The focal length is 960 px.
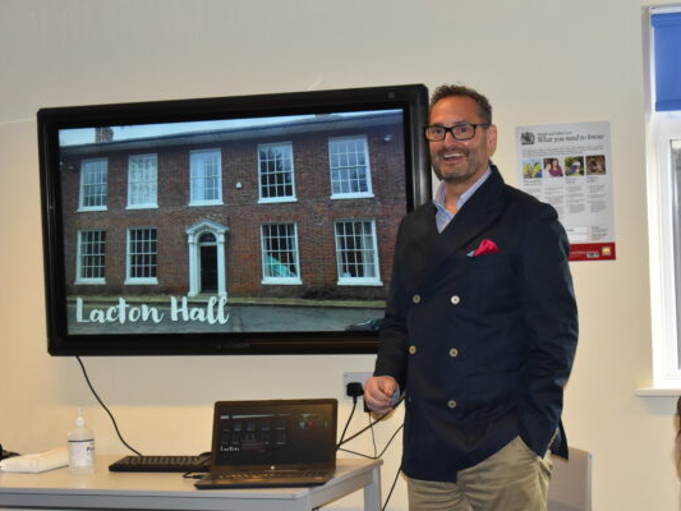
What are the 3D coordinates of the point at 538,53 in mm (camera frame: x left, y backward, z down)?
(-721, -3502, -737)

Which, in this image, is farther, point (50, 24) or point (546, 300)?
point (50, 24)

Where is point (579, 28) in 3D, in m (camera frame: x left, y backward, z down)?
(-0.86, -3.47, -0.82)

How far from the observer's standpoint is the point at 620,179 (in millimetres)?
3411

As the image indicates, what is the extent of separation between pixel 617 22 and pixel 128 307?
6.96 ft

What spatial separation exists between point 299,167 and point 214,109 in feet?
1.34

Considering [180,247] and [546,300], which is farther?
[180,247]

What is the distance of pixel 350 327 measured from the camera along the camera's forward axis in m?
3.56

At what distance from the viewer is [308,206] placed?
3587mm

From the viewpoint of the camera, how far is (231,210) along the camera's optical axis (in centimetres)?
366

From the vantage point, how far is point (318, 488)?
296 centimetres

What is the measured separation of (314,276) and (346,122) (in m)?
0.58

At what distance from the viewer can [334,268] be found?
11.7 ft

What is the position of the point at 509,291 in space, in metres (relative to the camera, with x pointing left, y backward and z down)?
(-0.45, -2.57, 0.10)

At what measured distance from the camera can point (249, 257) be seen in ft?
12.0

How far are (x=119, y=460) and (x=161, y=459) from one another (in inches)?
6.7

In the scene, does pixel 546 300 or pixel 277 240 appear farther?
pixel 277 240

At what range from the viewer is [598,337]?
3420mm

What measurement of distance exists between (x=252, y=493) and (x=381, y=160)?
50.9 inches

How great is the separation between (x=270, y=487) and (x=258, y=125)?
54.5 inches

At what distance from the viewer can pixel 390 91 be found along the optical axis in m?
3.51
